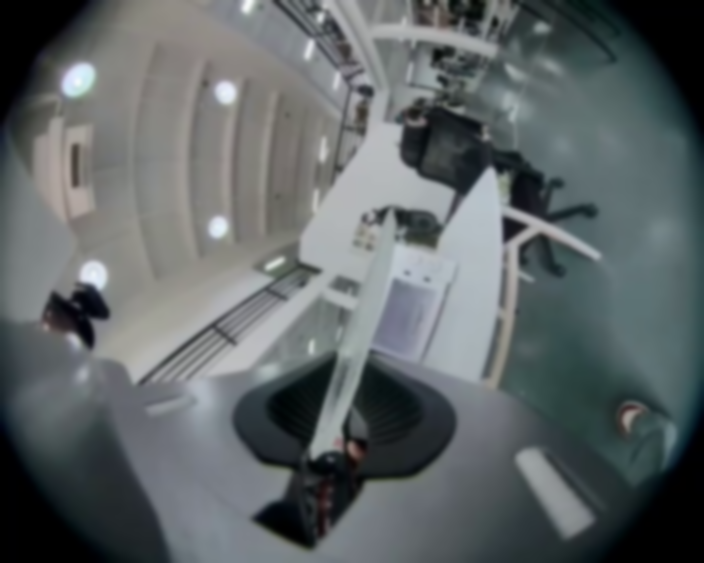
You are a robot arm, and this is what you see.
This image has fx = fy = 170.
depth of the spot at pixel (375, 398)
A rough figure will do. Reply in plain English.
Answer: Somewhere near 8 cm.
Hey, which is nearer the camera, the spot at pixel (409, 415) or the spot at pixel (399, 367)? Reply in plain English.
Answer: The closer one is the spot at pixel (409, 415).
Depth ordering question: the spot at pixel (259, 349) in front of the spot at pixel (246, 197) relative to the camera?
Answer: Yes.
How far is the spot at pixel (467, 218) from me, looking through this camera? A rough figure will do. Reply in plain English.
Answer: It's about 61 cm away.
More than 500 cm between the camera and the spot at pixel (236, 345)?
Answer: No.
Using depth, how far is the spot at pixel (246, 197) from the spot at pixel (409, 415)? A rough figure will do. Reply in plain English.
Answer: They're about 591 cm apart.
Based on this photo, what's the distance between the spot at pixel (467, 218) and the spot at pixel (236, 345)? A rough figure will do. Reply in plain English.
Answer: Approximately 333 cm.
